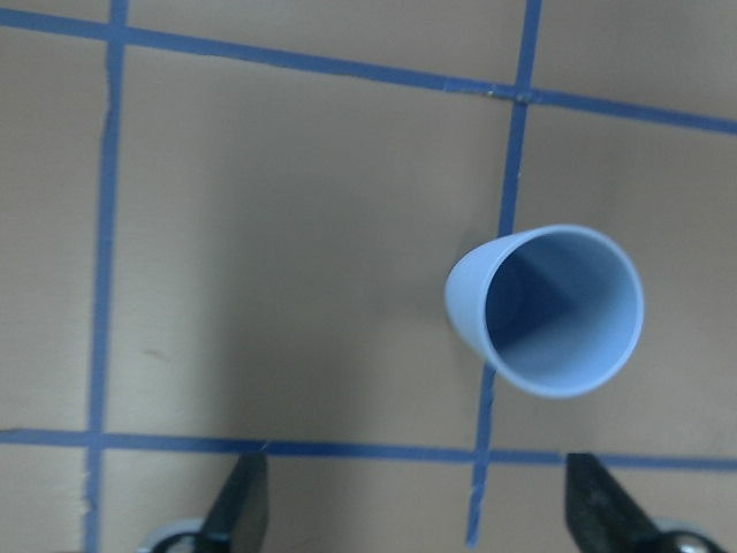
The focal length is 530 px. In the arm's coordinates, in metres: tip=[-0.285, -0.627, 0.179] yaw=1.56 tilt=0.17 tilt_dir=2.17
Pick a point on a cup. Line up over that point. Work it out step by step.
Cup: at (546, 302)
Going straight down, the gripper lands at: (354, 365)
Offset right in the picture: about 0.117 m
Offset up in the picture: about 0.038 m
Picture right, in the arm's axes = (cos(yaw), sin(yaw)) = (cos(1.56), sin(1.56)) = (0.011, 1.000)
Picture up, in the arm's axes = (-sin(yaw), cos(yaw)) = (-1.000, 0.011)
Move = offset right * picture right + offset up * picture up = 0.117 * (0.011, 1.000) + 0.038 * (-1.000, 0.011) = (-0.037, 0.117) m
Goal = tip + move = (-0.285, -0.627) + (-0.037, 0.117) = (-0.322, -0.510) m
Distance to move = sqrt((-0.037)^2 + 0.117^2) = 0.123 m
Lined up already (within 0.02 m)? 0.123 >= 0.02, so no
